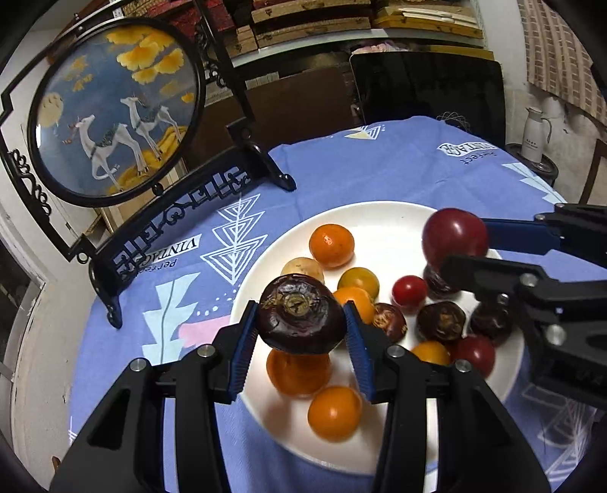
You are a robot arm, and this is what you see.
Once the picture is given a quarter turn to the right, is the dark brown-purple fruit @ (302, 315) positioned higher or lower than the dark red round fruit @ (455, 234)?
higher
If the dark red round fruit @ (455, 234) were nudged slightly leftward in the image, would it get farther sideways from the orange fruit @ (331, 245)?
no
